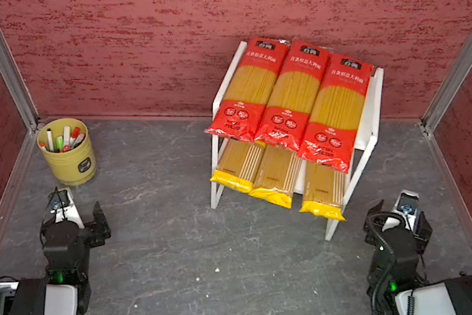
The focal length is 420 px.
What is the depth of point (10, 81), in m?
1.13
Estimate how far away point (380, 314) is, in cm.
71.2
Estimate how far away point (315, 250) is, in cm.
97.0
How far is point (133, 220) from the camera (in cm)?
102.2
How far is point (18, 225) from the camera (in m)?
1.02
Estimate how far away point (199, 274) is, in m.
0.93
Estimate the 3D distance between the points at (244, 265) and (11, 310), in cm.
56.1
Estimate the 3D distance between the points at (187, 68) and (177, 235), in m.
0.44
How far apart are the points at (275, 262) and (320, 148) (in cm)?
36.2
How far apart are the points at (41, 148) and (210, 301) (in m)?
0.52
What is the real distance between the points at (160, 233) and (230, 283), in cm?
20.4
